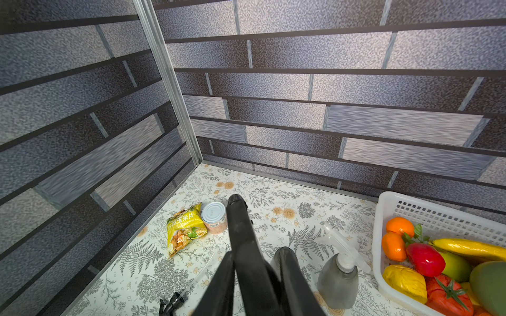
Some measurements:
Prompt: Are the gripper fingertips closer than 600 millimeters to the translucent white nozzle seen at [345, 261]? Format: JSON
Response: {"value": true}

